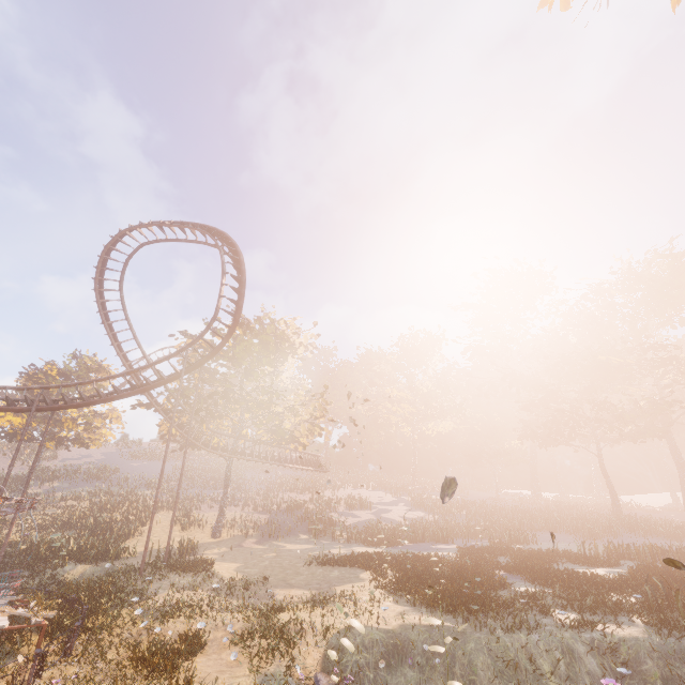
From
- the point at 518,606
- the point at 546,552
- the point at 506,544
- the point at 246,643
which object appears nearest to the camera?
the point at 246,643

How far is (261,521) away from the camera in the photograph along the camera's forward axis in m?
31.0

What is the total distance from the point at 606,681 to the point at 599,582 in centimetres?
842

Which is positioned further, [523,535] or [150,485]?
[150,485]

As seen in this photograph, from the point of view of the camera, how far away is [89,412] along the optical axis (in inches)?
1593

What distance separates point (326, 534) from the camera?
3109 cm

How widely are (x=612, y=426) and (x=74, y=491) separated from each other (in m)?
63.2

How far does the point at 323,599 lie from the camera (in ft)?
41.9

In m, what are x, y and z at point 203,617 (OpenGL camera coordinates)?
(-4.86, -9.62, -12.00)

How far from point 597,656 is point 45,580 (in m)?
23.6

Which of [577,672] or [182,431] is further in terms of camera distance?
[182,431]

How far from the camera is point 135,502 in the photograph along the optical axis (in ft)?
116

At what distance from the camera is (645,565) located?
58.8 feet

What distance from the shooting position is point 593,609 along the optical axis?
11.0 meters

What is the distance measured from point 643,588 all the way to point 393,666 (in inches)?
447

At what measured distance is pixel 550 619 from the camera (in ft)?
34.4

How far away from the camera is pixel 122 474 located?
1949 inches

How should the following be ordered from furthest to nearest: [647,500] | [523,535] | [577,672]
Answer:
[647,500] → [523,535] → [577,672]

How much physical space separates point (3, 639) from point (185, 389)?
2372cm

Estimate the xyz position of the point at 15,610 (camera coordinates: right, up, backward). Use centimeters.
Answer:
(-1036, -849, -1085)

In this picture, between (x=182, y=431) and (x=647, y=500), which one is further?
(x=647, y=500)

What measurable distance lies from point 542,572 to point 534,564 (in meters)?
3.29

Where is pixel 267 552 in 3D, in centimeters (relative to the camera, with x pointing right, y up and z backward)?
(-519, -1447, -2356)
